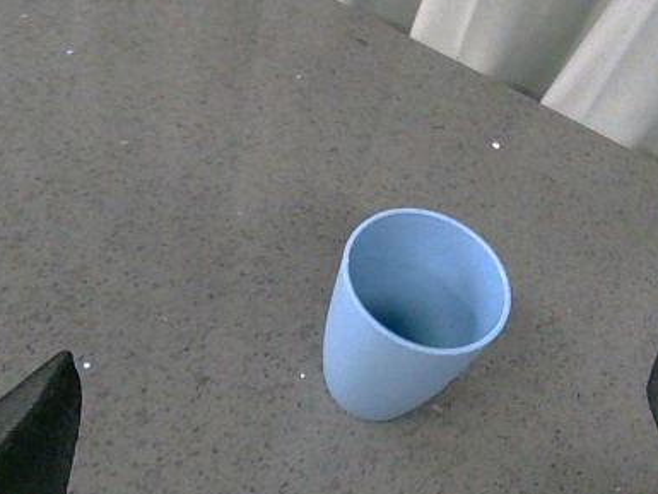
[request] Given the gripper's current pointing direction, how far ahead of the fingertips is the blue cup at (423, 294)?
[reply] 21.4 cm
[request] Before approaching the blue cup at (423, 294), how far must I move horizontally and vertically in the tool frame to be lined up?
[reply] 6.0 cm right and 13.9 cm down
